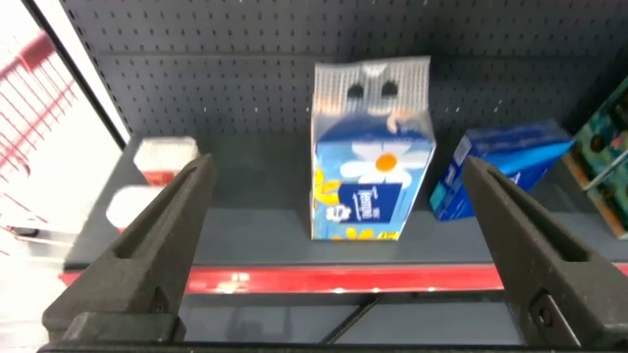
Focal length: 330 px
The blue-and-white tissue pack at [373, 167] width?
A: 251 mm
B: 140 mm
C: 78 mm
B
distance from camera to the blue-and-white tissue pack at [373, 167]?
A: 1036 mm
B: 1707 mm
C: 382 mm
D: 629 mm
C
